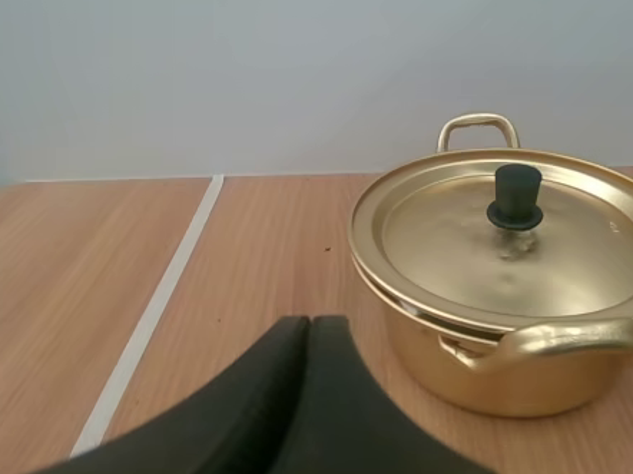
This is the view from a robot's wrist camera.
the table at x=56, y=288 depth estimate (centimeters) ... 39
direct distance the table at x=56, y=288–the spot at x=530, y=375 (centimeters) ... 31
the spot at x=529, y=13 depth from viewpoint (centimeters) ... 40
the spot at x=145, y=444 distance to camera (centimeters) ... 7
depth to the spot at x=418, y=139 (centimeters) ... 47
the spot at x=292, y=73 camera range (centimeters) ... 45
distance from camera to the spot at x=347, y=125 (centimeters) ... 47
